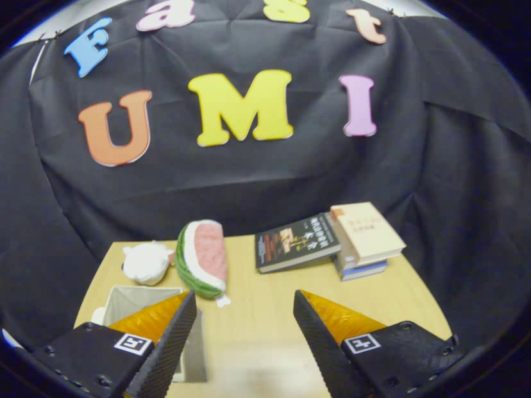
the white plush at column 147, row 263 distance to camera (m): 0.54
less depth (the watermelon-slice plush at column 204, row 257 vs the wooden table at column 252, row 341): wooden table
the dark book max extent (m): 0.26
